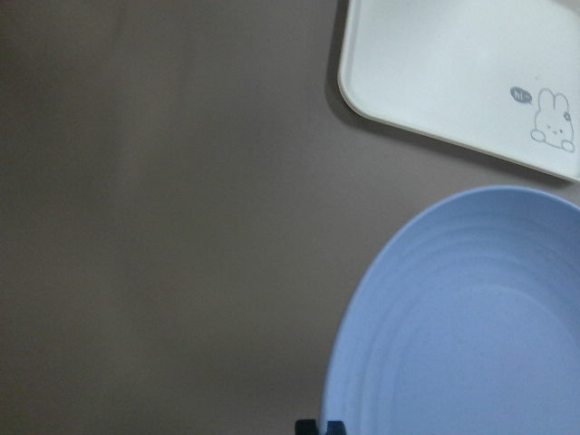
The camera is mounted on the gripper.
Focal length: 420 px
Operator: As seen in the photo, which lies farther from the camera: the point at column 447, row 67 or the point at column 521, row 294? Tell me briefly.
Robot: The more distant is the point at column 447, row 67.
Operator: which one closer to camera, the point at column 141, row 334 or the point at column 497, row 323? Tell me briefly.
Robot: The point at column 497, row 323, by the look of it.
Operator: I need to know which is nearer the camera, the point at column 403, row 415 or the point at column 62, row 313. Tell me briefly.
Robot: Pretty sure it's the point at column 403, row 415.
Operator: At what distance from the camera does the point at column 541, row 362 appear? Tell me briefly.
Robot: It's about 21.8 cm away.
Operator: So how far is the point at column 62, row 313 from the point at column 447, row 67? Tell me briefly.
Robot: approx 38.1 cm
